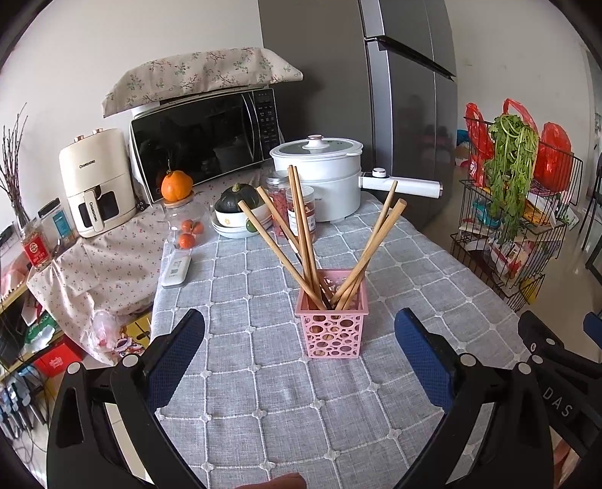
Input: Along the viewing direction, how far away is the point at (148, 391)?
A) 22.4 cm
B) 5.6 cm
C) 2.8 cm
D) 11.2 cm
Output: B)
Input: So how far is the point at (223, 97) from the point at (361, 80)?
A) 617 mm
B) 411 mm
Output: B)
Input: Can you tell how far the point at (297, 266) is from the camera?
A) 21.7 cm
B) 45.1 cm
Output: B)
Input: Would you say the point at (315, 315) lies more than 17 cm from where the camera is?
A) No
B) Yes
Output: B)
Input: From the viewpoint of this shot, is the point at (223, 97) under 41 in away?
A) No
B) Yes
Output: B)
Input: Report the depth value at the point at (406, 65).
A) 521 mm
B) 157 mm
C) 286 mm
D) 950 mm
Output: A)
